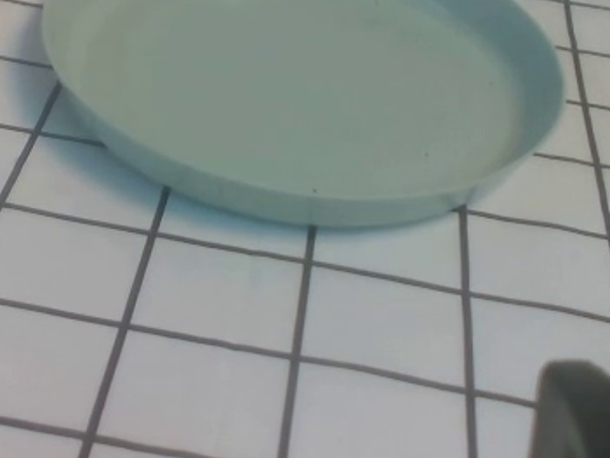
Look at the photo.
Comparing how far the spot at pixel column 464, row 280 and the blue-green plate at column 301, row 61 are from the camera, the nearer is the spot at pixel column 464, row 280.
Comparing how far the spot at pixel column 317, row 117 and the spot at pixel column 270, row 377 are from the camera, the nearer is the spot at pixel column 270, row 377.
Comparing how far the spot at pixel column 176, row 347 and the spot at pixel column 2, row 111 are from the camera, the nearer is the spot at pixel column 176, row 347.
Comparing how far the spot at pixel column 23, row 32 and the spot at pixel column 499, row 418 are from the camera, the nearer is the spot at pixel column 499, row 418.
